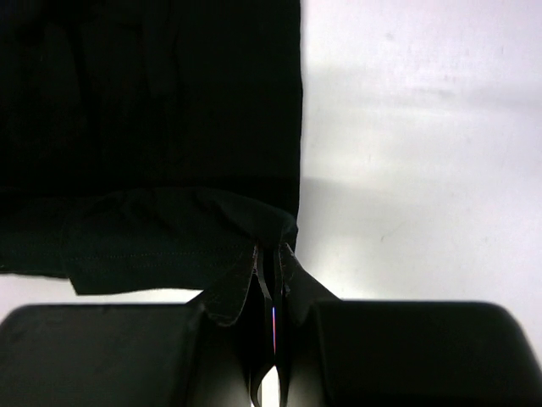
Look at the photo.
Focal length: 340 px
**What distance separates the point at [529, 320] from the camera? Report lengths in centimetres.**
27.2 cm

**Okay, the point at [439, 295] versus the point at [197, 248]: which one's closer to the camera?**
The point at [197, 248]

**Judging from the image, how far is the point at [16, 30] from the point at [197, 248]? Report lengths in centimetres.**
18.5 cm

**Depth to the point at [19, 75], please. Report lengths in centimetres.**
22.8 cm

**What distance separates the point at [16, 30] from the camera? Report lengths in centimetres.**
21.5 cm

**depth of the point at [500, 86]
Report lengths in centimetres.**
20.7 cm

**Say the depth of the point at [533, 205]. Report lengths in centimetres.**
23.4 cm

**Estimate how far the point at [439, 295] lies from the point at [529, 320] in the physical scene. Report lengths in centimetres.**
7.8 cm

